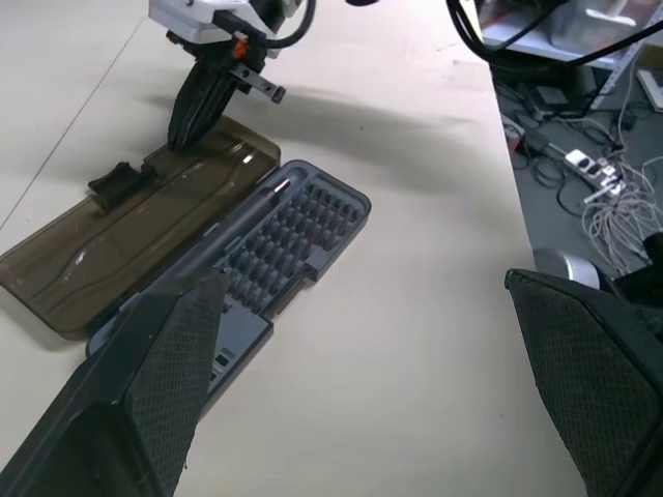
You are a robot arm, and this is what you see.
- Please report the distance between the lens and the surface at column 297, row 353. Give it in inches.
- 9.9 in, roughly.
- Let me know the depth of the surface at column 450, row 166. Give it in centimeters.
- 36.1 cm.
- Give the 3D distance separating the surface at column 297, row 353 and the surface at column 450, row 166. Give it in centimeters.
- That's roughly 21.6 cm.
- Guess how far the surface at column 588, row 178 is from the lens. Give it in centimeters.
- Somewhere near 132.0 cm.
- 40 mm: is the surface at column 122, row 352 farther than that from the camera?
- Yes.
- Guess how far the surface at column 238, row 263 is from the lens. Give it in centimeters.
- I'd say 26.9 cm.
